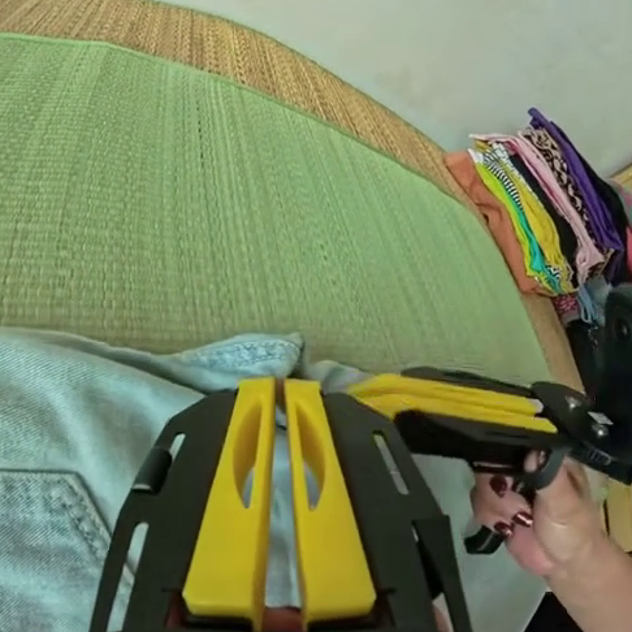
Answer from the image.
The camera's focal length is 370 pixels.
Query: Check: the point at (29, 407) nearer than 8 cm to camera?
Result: No.
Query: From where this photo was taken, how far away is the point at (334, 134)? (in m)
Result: 0.767 m.
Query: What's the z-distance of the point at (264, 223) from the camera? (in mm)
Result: 479 mm.
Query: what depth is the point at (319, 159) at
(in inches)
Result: 26.2 in.
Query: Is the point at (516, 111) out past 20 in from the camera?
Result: Yes.
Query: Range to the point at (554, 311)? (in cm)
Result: 140.1 cm.
